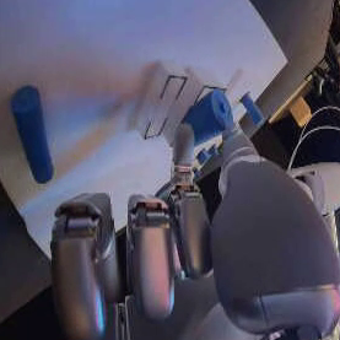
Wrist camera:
whats closer to the camera the spot at pixel (335, 170) or the spot at pixel (113, 188)
(A) the spot at pixel (113, 188)
(B) the spot at pixel (335, 170)
Answer: (A)
I'd like the distance from the camera to the spot at pixel (165, 97).
(A) 45 millimeters
(B) 124 millimeters
(C) 27 millimeters
(D) 75 millimeters
Answer: (B)
Could you tell me how far apart the spot at pixel (206, 41) and the spot at pixel (335, 170) really are?
(A) 804 millimeters
(B) 419 millimeters
Answer: (B)
What is the depth value of the spot at pixel (152, 18)?
(A) 83 millimeters
(B) 164 millimeters
Answer: (A)
Camera-to-spot at pixel (337, 174) range?
(A) 175 millimeters
(B) 74 millimeters
(C) 114 millimeters
(D) 269 millimeters
Answer: (D)
camera to the spot at pixel (241, 70) distance pls
(A) 180 millimeters
(B) 392 millimeters
(C) 853 millimeters
(D) 1854 millimeters
Answer: (A)
